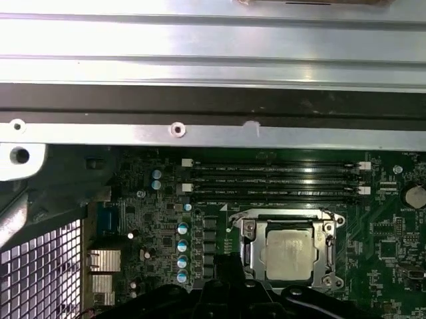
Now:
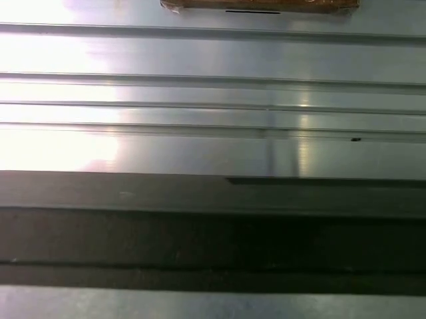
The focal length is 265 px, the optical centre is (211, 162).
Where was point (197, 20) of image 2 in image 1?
[261, 11]
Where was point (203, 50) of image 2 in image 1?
[266, 36]
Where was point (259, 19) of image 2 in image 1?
[312, 10]
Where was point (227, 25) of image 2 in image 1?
[286, 15]
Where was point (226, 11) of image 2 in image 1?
[286, 3]
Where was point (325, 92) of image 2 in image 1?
[367, 72]
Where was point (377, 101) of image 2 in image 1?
[410, 79]
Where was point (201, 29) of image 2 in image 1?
[264, 18]
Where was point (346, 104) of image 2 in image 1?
[384, 81]
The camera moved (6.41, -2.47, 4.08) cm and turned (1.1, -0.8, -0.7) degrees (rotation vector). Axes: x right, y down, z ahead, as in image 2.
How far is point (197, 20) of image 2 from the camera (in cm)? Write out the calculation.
Same point in image 1: (261, 11)
Lens distortion: small
Without the rotation = (261, 11) rotated by (-1.1, 0.8, 0.7) degrees = (266, 18)
Disparity in x = 266 - 197 = 69 px
Pixels from centre = 266 - 211 = 55 px
Depth = (focal length · move right - pixels from centre · move ahead) / disparity = (265 · 6.41 - 55 · 4.08) / 69 = (1698.65 - 224.4) / 69 = 1474.25 / 69 = 21.4 cm
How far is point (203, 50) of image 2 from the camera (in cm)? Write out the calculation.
Same point in image 1: (266, 36)
Lens distortion: small
Without the rotation = (266, 36) rotated by (-1.1, 0.8, 0.7) degrees = (271, 43)
Disparity in x = 271 - 203 = 68 px
Pixels from centre = 271 - 211 = 60 px
Depth = (focal length · move right - pixels from centre · move ahead) / disparity = (265 · 6.41 - 60 · 4.08) / 68 = (1698.65 - 244.8) / 68 = 1453.85 / 68 = 21.4 cm
